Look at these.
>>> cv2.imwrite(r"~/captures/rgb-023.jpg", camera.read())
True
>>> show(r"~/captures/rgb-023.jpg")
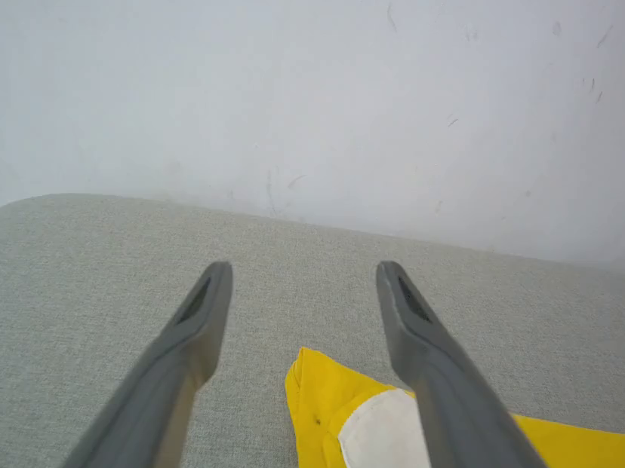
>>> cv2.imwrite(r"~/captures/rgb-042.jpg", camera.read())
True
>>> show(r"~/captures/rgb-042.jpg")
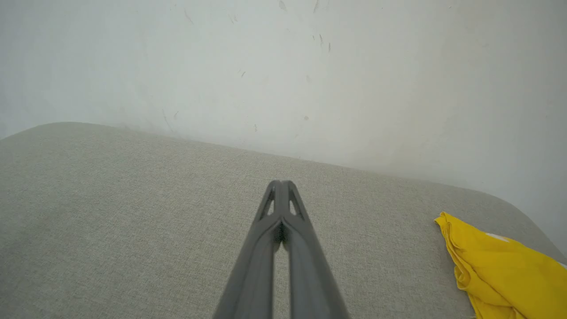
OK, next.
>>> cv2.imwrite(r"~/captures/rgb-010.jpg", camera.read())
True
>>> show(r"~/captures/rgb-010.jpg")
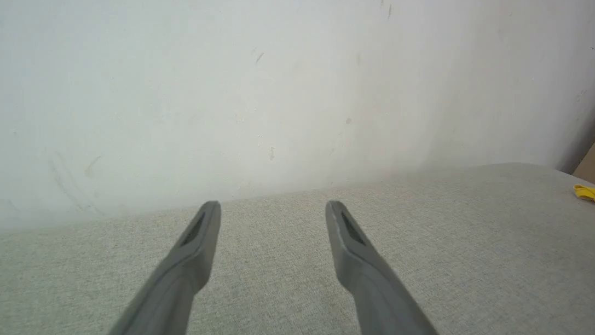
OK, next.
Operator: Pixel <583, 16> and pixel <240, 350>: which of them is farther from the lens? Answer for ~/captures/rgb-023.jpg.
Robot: pixel <583, 16>
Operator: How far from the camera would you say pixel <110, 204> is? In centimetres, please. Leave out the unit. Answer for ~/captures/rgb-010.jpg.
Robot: 32.4
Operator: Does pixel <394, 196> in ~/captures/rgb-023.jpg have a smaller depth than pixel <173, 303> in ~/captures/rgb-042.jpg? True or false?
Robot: False
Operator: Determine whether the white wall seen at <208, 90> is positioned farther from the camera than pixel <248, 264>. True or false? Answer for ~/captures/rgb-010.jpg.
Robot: True
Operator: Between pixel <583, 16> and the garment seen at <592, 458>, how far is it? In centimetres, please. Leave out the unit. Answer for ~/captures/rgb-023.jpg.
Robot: 46.8
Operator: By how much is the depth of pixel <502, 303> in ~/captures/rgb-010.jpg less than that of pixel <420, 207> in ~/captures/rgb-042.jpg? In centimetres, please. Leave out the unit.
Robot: 16.2
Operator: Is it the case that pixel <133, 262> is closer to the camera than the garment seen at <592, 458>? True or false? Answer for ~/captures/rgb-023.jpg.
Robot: False
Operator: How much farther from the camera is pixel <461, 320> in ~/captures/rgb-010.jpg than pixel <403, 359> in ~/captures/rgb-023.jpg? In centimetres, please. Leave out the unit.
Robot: 8.2
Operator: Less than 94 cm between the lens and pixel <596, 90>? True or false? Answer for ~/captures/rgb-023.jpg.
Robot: True
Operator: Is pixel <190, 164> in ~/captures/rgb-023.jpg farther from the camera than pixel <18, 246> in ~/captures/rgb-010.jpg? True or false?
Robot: True
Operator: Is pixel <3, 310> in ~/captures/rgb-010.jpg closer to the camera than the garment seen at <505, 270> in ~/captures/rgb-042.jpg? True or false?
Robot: True
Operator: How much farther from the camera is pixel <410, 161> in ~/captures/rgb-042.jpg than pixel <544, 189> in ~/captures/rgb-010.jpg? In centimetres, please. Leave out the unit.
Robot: 10.5
